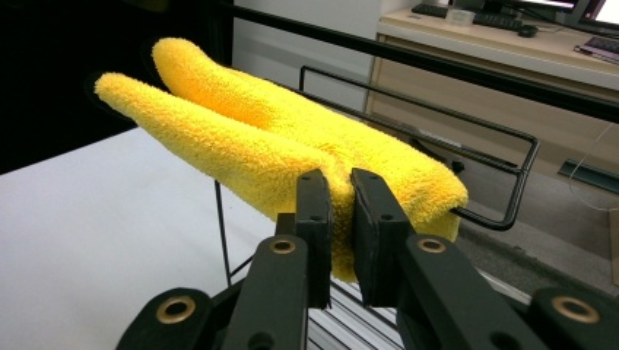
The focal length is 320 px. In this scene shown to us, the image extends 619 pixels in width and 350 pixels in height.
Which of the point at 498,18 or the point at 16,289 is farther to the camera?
the point at 498,18

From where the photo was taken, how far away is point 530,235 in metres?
1.390

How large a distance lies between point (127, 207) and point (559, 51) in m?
1.296

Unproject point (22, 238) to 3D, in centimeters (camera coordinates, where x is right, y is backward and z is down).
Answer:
(-39.0, -42.9, 8.7)

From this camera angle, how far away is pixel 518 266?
1.252m

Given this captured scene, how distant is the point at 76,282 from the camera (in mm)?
383

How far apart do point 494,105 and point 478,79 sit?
0.399 metres

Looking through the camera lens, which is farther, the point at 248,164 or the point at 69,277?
the point at 69,277

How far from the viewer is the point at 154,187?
0.533 meters

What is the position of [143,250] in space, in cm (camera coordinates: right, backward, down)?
(-22.4, -42.8, 10.2)

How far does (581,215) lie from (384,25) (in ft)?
4.317

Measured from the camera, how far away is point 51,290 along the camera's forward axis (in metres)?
0.371

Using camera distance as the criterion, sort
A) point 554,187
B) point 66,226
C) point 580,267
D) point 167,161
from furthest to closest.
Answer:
1. point 554,187
2. point 580,267
3. point 167,161
4. point 66,226

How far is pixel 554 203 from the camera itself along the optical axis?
1.578 m

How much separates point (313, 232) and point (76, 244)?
1.579 feet

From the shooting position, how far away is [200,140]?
10.8 cm

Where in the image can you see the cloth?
(250, 127)

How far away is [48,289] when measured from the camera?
372mm
